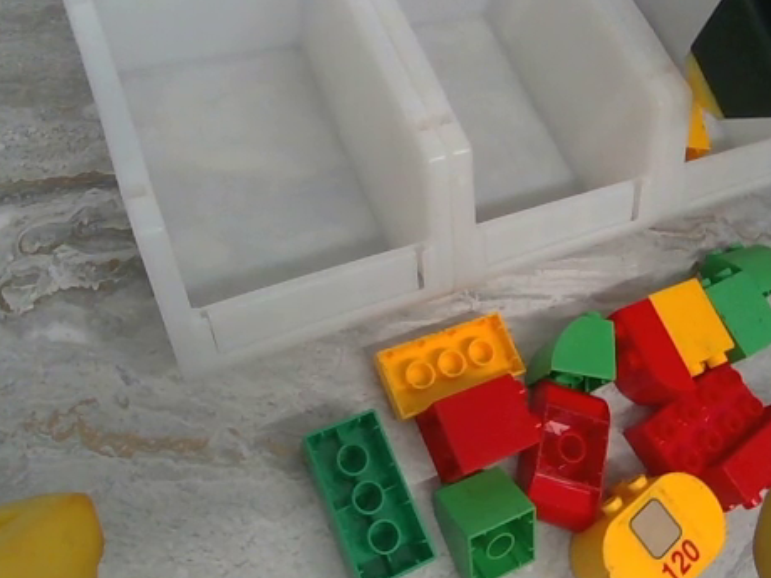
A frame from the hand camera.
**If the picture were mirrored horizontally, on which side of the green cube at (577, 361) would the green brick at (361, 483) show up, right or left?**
right

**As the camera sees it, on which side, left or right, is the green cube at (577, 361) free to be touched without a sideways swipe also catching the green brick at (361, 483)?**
right

